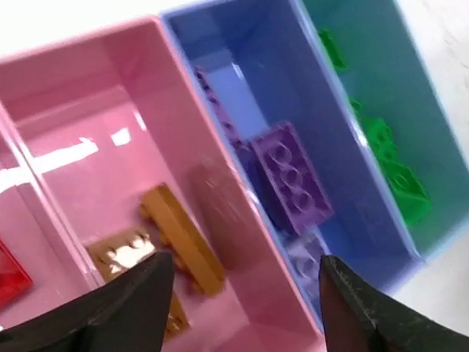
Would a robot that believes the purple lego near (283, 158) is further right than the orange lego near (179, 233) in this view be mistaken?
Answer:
no
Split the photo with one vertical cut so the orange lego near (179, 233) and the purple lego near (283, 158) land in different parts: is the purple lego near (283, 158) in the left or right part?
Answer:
right
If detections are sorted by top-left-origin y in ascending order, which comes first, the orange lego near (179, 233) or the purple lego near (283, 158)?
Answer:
the purple lego
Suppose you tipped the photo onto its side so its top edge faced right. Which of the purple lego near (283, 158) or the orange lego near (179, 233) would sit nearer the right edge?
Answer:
the purple lego
